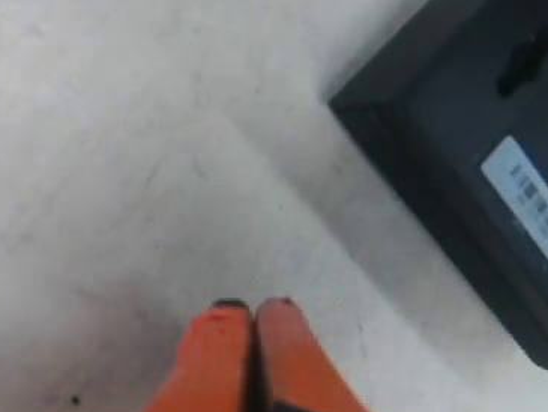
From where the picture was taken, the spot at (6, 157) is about 0.114 m away.
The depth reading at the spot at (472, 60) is 0.131 m.
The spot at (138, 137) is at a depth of 0.125 m.
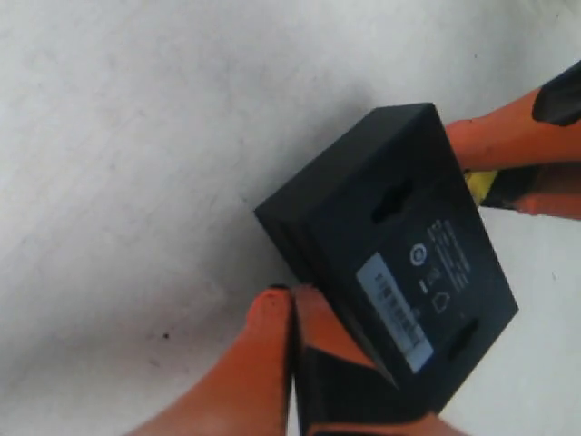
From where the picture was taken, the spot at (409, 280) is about 0.119 m away.
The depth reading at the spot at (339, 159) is 0.123 m.
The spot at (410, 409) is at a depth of 0.066 m.
